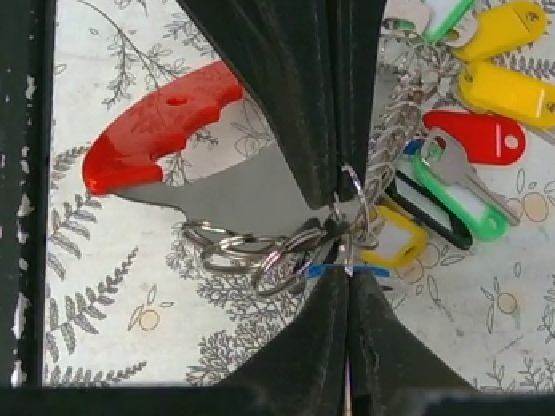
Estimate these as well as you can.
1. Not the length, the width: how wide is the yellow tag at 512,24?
Approximately 2.0cm
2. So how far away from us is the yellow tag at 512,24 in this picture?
Approximately 27.9cm
